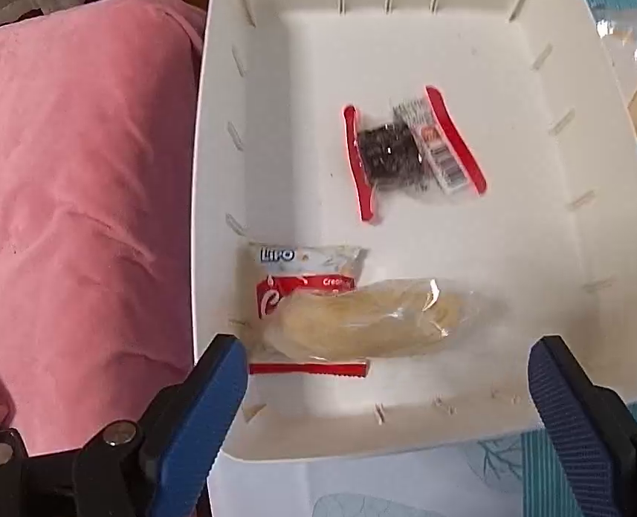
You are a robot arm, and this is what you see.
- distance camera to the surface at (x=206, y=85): 0.227 m
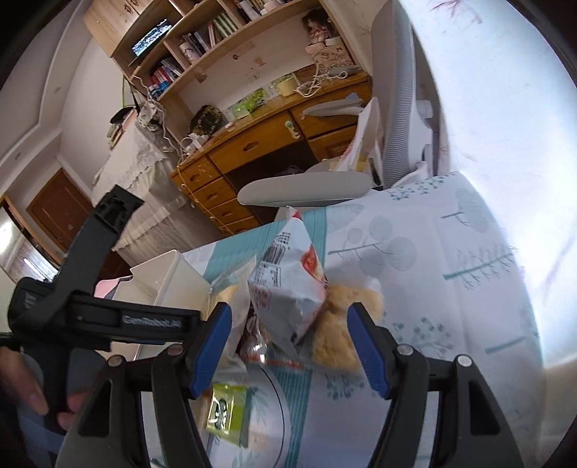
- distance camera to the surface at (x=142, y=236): 1.523 m
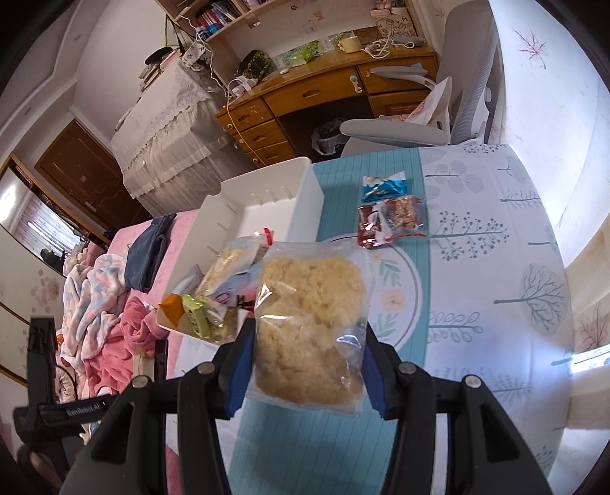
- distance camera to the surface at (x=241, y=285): 0.251 m
